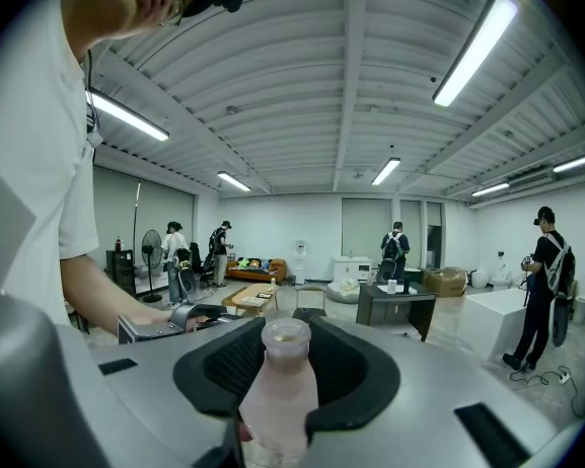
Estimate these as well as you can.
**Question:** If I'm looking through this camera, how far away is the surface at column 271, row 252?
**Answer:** 4.81m

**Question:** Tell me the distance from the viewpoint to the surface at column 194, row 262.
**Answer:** 3.90m

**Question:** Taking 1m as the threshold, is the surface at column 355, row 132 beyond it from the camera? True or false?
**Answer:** True

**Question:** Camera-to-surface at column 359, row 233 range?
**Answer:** 4.47m

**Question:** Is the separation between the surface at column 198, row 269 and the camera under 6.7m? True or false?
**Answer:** True

